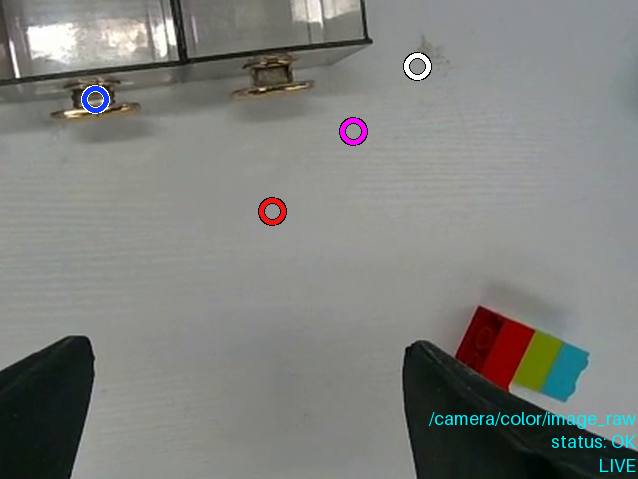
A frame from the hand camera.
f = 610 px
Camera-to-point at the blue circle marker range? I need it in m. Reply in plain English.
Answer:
Looks like 0.262m.
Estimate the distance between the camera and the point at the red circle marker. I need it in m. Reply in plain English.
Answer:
I'd estimate 0.324m.
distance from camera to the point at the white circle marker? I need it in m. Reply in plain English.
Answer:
0.335m.
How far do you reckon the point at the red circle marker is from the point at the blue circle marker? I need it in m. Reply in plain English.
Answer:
Somewhere around 0.106m.
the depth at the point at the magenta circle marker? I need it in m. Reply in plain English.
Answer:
Estimated at 0.331m.
